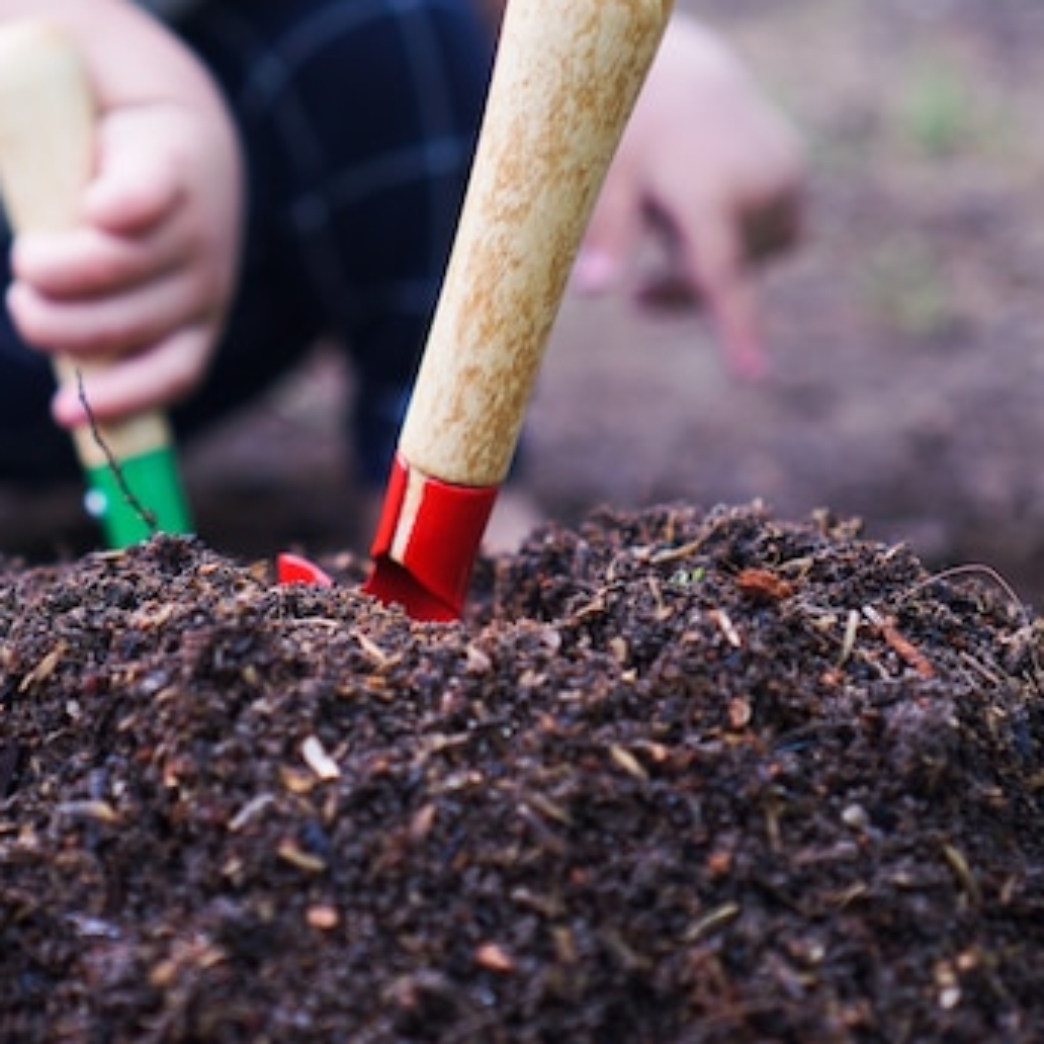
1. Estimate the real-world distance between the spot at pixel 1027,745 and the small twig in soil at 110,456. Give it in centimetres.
20.0
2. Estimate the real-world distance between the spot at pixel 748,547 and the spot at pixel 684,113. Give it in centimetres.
35.1
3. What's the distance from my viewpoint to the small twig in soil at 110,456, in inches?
24.3
